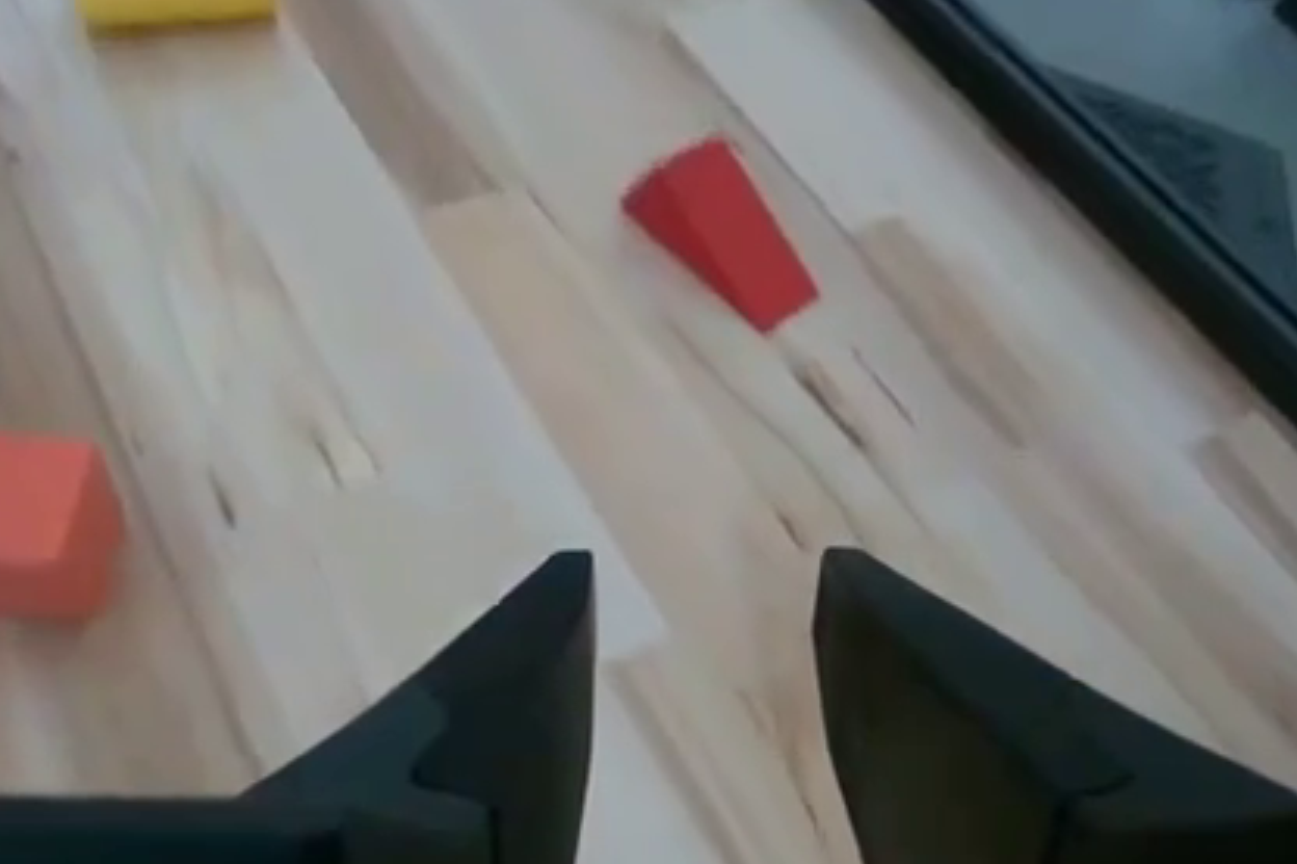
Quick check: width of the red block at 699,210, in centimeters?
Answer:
It measures about 3.1 centimeters.
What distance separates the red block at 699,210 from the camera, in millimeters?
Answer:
Depth: 305 millimeters.
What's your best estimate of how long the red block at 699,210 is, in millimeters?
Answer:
It's about 59 millimeters long.
